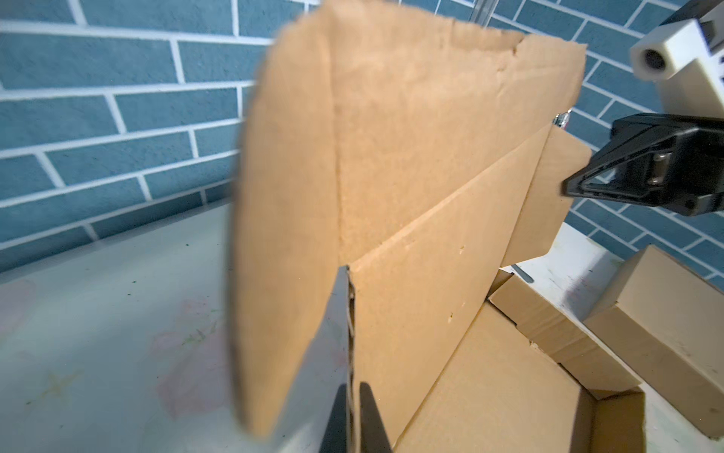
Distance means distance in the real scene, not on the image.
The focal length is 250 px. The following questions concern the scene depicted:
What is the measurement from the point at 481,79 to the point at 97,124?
0.326 metres

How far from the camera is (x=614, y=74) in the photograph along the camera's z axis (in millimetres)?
495

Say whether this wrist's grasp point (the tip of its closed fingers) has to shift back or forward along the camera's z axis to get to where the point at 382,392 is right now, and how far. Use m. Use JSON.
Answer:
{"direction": "forward", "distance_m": 0.028}

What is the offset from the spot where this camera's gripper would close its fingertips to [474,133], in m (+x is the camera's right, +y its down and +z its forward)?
(0.049, -0.092, 0.005)

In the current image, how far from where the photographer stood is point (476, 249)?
182 millimetres

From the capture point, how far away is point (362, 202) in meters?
0.063

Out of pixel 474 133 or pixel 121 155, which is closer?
pixel 474 133

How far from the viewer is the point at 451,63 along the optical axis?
0.226ft

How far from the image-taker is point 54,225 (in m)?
0.262

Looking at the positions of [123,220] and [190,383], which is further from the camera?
[123,220]

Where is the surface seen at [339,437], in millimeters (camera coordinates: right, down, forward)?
(-3, 47, 68)

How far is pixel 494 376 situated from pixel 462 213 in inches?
9.65

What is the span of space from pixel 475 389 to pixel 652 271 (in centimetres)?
41.9

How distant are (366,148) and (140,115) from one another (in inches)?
12.31

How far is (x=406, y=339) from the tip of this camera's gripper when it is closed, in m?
0.043

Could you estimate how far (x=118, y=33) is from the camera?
213 millimetres

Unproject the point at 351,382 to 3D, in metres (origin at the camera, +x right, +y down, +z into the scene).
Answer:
(0.000, 0.043, 0.086)

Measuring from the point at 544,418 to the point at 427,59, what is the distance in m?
0.355

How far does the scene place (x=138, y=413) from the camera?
0.198m

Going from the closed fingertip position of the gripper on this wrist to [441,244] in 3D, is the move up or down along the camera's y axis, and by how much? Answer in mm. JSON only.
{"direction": "up", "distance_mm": 52}

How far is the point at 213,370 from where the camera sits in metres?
0.228

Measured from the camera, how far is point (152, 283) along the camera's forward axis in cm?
26.3

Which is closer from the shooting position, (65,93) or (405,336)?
(405,336)

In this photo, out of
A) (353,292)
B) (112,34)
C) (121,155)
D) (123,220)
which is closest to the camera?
(353,292)

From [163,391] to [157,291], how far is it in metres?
0.095

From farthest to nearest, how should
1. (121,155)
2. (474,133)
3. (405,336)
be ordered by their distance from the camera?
(121,155)
(405,336)
(474,133)

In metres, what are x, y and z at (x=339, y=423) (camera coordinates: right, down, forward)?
(-0.004, 0.047, 0.073)
